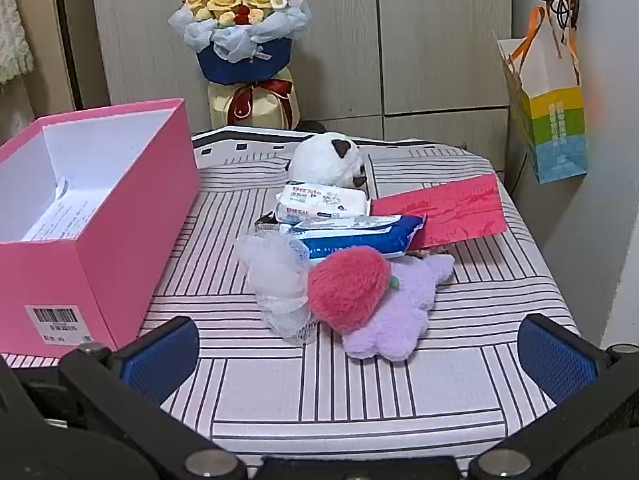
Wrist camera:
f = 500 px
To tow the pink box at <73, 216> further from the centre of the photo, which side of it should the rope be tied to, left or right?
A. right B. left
B
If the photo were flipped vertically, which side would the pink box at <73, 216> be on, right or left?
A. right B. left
B
